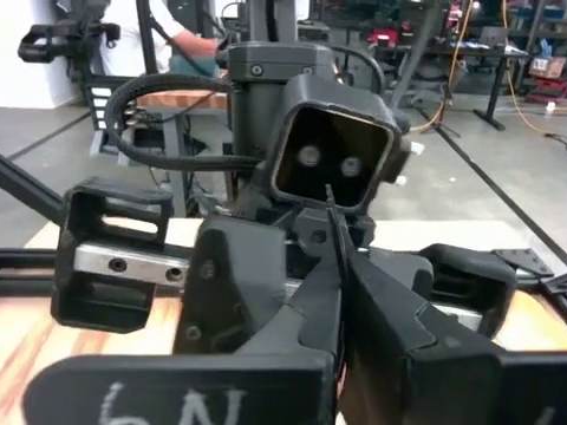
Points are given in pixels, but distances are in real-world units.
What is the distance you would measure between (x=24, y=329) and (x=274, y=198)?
0.420 m

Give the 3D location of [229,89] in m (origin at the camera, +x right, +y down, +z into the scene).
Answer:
(-0.029, -0.068, 0.214)

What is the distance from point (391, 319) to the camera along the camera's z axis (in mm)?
69

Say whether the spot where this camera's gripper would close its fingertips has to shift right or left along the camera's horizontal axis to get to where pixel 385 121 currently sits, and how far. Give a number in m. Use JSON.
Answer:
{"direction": "right", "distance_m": 0.023}

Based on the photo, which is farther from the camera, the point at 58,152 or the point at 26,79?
the point at 26,79

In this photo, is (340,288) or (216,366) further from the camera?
(340,288)

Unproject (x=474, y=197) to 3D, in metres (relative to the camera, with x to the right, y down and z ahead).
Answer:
(1.330, -0.103, 2.580)

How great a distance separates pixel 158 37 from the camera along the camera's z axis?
155.7cm

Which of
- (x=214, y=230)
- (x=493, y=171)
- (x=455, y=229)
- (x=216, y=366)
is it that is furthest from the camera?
(x=493, y=171)

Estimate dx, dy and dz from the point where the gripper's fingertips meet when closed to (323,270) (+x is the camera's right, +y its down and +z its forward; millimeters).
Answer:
(-9, -3, -15)

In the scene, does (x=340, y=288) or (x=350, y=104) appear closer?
(x=340, y=288)

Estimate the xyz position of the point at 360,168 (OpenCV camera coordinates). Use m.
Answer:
(0.034, -0.019, 0.165)

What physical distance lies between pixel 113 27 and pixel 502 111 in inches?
172.04

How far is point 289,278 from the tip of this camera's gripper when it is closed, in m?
0.054

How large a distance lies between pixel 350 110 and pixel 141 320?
119mm

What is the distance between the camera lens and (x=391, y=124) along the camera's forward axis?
15.4 centimetres

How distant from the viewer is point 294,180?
0.169m

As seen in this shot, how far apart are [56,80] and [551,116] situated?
17.739ft

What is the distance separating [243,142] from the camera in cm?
22.0

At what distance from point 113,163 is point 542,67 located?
4.778 metres

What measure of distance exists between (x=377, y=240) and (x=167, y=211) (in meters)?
0.486

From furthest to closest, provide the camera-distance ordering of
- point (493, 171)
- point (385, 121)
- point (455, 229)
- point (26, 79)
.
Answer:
point (26, 79) → point (493, 171) → point (455, 229) → point (385, 121)

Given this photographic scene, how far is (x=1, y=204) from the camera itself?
7.701 ft

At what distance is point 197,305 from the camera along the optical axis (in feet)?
0.448

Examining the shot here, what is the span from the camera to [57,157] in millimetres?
3033

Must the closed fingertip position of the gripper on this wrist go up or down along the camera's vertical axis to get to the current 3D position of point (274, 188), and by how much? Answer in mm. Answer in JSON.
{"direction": "up", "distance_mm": 28}

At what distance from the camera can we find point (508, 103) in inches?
179.31
